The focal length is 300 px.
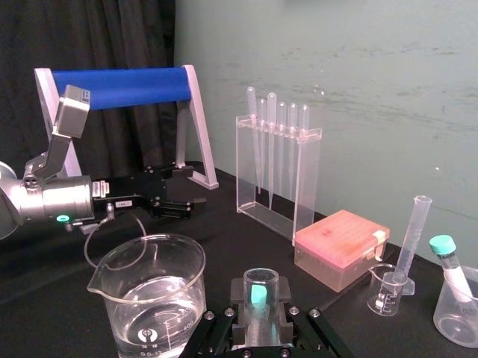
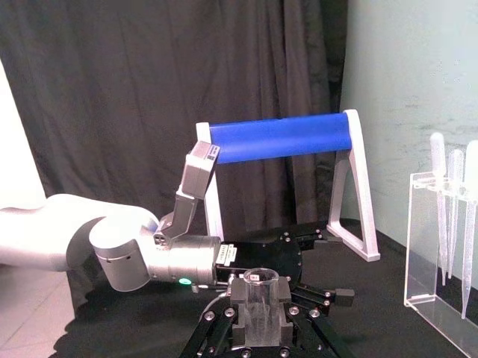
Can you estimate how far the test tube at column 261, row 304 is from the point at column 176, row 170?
about 109.6 cm
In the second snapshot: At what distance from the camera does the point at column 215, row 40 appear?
about 109.8 cm
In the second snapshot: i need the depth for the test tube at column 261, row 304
about 14.5 cm
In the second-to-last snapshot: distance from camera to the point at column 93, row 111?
about 99.8 cm
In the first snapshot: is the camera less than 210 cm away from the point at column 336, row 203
yes
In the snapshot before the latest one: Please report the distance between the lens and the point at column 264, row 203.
about 60.7 cm
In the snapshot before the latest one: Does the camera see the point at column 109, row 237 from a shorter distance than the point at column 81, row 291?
no
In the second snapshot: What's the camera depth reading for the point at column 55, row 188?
about 126.6 cm
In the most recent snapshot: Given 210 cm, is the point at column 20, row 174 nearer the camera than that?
yes
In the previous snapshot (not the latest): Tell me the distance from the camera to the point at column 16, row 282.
about 41.1 cm
